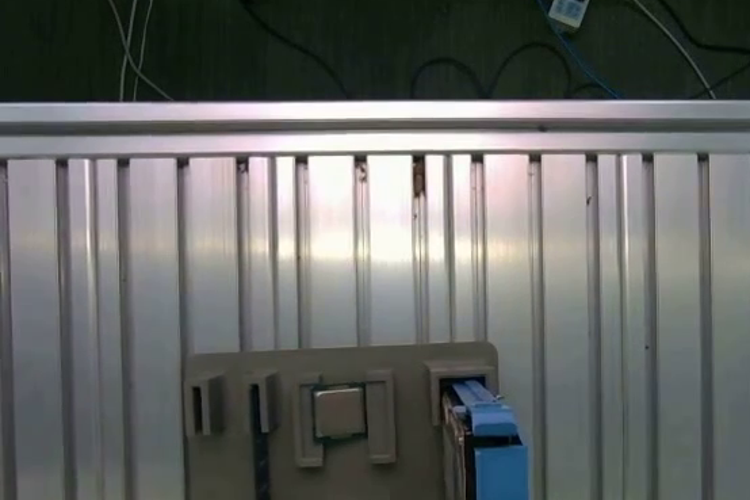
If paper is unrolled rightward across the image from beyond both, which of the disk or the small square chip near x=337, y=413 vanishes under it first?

the small square chip

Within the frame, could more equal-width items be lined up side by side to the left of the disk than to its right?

yes

